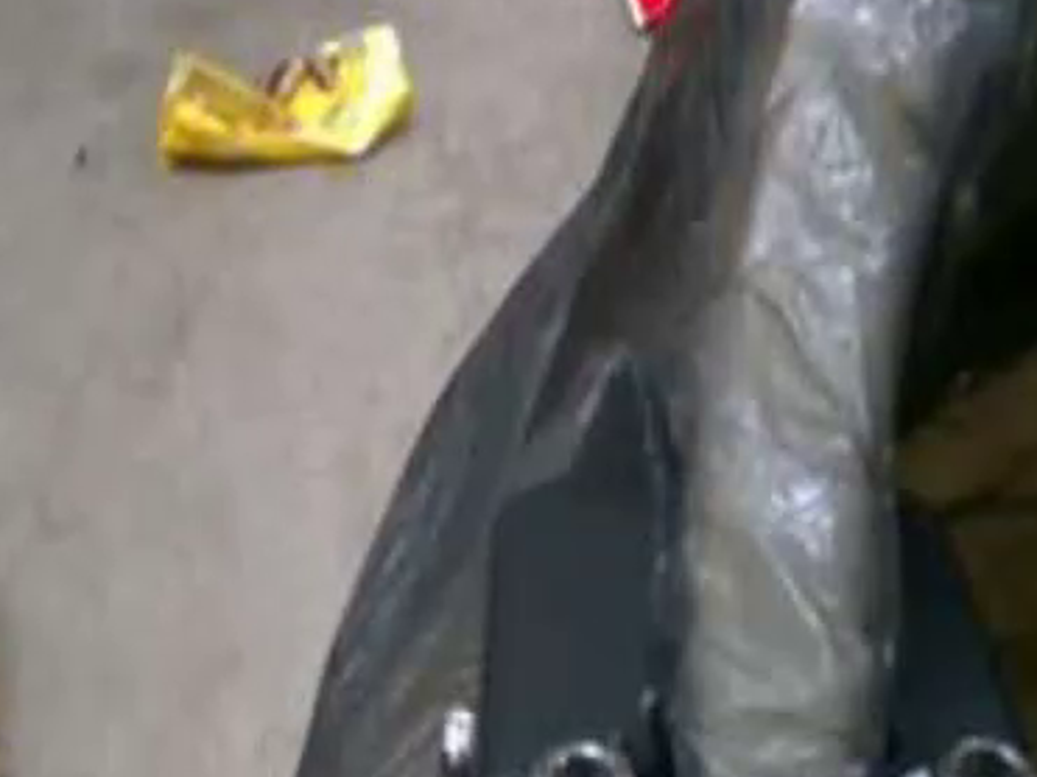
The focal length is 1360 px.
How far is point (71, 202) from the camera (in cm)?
91.0
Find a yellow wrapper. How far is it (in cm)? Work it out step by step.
Position in the image: (334, 107)
Endpoints: (161, 122), (413, 85)
Size in the image = √((413 - 161)² + (122 - 85)²) = 255 px
Actual size ≈ 18.3 cm
Depth = focal length · actual size / size in the image = 1360 · 18.3 / 255 = 97.6 cm
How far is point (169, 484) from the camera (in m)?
0.762
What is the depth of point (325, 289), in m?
0.888
